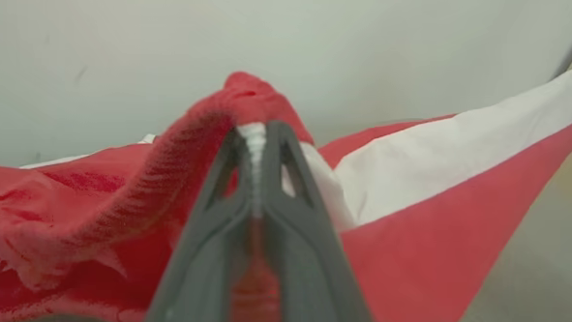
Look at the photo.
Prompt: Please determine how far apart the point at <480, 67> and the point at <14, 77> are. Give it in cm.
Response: 81.4 cm

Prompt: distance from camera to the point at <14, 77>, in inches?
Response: 14.6 in

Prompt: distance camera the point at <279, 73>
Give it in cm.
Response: 57.6 cm

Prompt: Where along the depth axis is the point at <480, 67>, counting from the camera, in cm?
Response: 91.1 cm

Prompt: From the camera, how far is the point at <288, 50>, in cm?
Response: 56.5 cm

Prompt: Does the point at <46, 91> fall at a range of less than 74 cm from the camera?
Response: Yes

